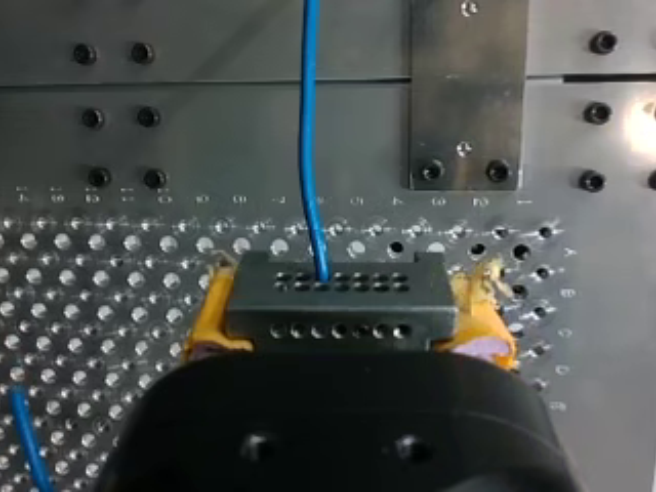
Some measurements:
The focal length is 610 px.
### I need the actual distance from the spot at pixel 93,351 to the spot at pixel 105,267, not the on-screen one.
Roughly 5.1 centimeters

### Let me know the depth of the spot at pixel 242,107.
Roughly 30.4 centimeters

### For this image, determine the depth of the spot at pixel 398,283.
Roughly 12.2 centimeters

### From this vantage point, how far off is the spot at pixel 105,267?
Roughly 33.7 centimeters

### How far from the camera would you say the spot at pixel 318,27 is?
Roughly 28.8 centimeters

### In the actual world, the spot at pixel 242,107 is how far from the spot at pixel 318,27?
Roughly 5.3 centimeters

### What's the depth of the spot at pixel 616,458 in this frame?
Roughly 31.2 centimeters

